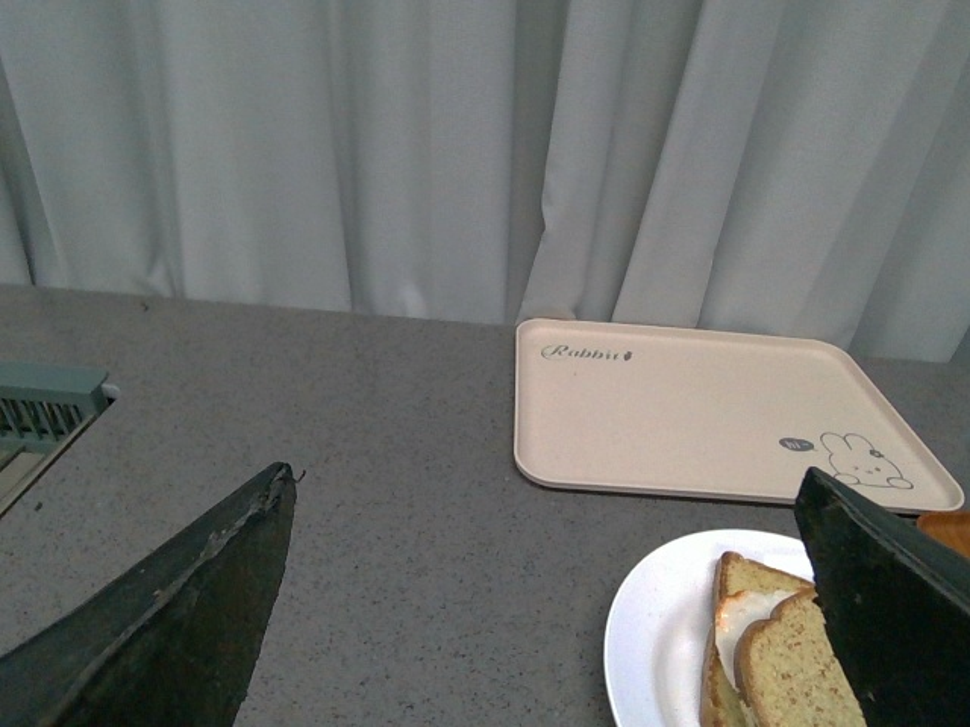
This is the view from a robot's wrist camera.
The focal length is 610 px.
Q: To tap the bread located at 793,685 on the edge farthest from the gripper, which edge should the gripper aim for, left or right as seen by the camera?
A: right
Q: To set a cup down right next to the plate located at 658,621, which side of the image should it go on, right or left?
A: right
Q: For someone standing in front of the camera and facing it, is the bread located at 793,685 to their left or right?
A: left
